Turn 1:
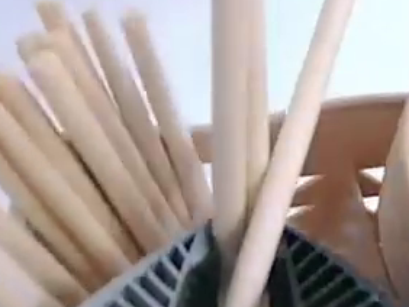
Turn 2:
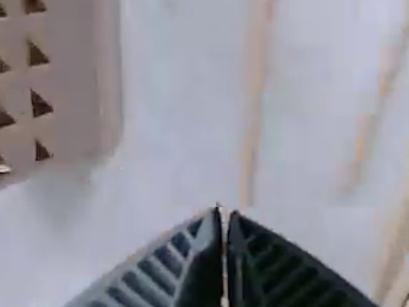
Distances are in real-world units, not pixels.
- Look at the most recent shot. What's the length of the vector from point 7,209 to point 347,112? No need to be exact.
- approx 0.15 m
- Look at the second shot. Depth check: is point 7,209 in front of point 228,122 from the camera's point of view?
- no
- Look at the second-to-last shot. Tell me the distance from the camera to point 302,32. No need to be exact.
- The depth is 0.37 m.
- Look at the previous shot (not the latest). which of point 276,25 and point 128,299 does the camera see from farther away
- My answer is point 276,25.
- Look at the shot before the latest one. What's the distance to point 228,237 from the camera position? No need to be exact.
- I'd say 0.12 m.
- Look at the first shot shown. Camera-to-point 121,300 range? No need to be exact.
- Depth: 0.10 m.
